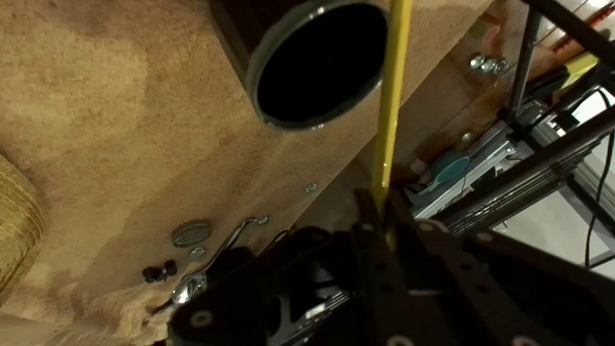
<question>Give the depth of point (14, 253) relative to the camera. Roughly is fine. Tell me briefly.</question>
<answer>It's about 9 inches away.</answer>
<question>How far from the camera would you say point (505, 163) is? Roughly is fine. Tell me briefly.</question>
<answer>27 inches from the camera.</answer>
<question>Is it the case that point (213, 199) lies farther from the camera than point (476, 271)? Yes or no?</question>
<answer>Yes.</answer>
